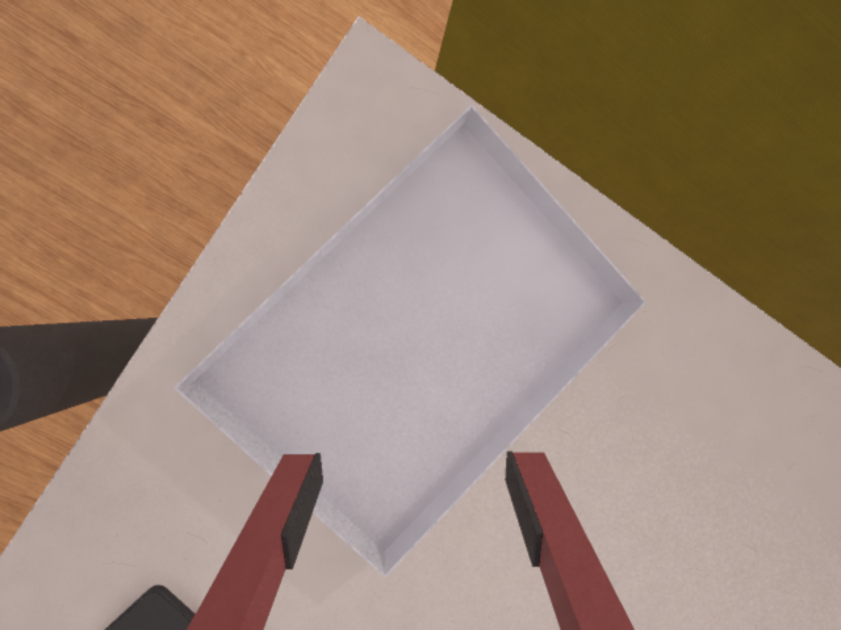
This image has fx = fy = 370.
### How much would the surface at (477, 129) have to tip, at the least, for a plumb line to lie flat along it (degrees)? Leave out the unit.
1

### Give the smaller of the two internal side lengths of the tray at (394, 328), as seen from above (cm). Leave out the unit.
24

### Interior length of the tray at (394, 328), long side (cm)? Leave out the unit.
34

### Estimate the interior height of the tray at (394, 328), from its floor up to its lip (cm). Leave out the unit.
3

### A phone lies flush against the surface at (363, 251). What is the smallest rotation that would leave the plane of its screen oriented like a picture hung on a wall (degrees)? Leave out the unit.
90

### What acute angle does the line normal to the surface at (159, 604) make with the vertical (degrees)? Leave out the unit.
1

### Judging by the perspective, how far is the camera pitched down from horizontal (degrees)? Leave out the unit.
83

